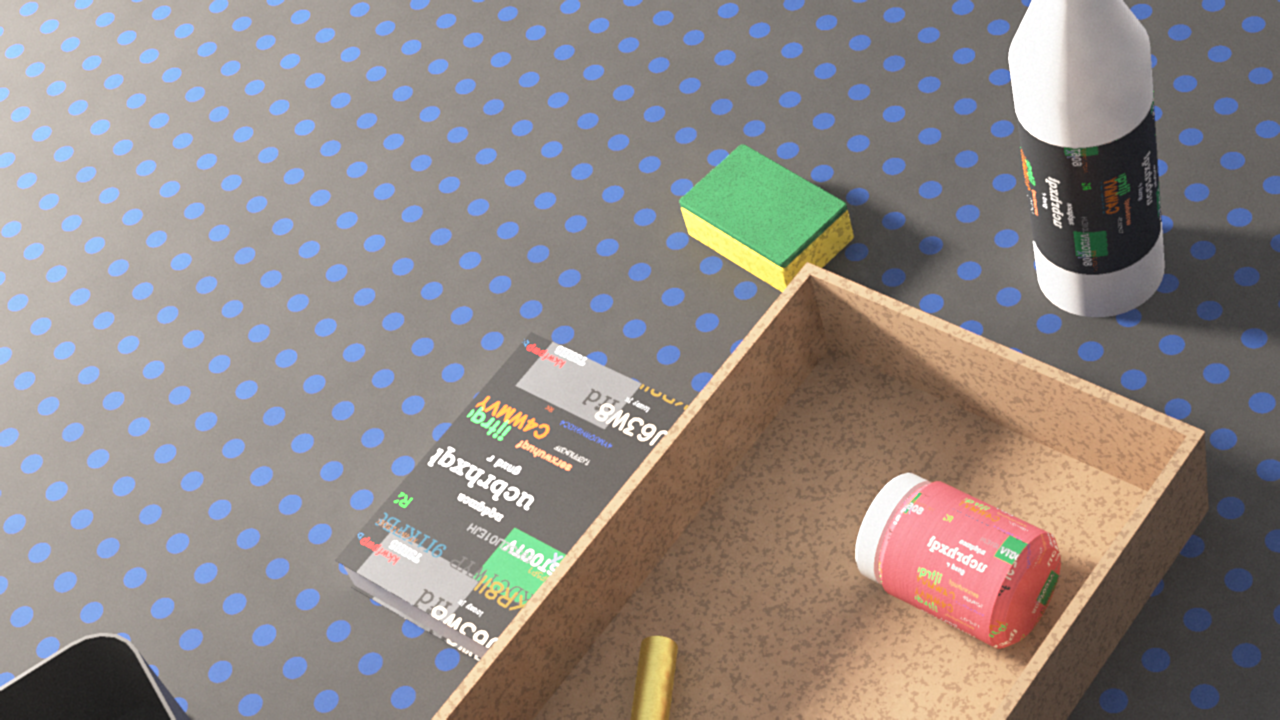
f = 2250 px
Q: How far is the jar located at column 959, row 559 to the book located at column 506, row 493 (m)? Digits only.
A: 0.29
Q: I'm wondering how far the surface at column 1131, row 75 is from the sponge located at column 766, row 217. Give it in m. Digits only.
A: 0.28
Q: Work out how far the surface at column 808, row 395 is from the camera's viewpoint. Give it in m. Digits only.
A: 1.36
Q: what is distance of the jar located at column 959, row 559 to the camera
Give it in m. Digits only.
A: 1.19
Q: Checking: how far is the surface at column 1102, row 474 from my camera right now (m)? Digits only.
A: 1.28
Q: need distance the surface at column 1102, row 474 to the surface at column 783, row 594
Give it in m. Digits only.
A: 0.19
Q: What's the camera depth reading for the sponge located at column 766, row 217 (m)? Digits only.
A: 1.41
